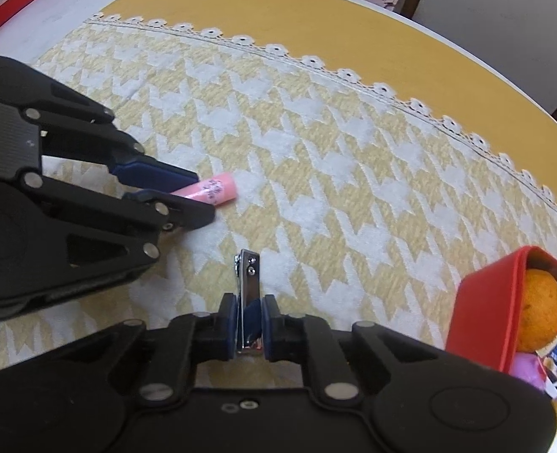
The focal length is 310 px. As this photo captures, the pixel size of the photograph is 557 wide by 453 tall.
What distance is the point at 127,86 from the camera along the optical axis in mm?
231

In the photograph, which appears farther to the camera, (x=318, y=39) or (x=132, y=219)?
(x=318, y=39)

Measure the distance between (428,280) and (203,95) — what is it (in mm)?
217

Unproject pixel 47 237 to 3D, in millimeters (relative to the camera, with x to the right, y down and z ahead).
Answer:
(-72, 3, 79)

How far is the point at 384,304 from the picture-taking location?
0.18 meters

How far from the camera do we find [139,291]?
6.61 inches

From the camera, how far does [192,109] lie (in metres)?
0.23

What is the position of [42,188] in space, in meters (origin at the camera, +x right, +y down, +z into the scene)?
(-0.081, -0.014, 0.086)

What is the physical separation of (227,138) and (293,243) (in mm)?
90

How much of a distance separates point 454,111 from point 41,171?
1.074 feet

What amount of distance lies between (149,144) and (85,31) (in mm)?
225

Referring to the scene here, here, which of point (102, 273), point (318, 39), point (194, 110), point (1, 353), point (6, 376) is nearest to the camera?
point (6, 376)

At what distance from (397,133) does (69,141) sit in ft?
0.76

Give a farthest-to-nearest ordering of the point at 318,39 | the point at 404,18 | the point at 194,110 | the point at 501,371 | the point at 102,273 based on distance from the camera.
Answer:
the point at 404,18 → the point at 318,39 → the point at 194,110 → the point at 501,371 → the point at 102,273

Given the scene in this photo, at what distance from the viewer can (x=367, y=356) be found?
7.8 centimetres

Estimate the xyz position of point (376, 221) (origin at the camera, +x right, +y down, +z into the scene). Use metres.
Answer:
(0.066, -0.003, 0.204)

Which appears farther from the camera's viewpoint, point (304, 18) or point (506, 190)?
point (304, 18)

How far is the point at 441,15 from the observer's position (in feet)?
2.52

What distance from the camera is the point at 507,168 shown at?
0.801ft

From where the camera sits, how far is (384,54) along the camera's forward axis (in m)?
0.28

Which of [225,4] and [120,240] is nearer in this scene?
[120,240]

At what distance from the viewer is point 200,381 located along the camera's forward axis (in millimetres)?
153

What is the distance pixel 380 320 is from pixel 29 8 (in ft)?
2.18
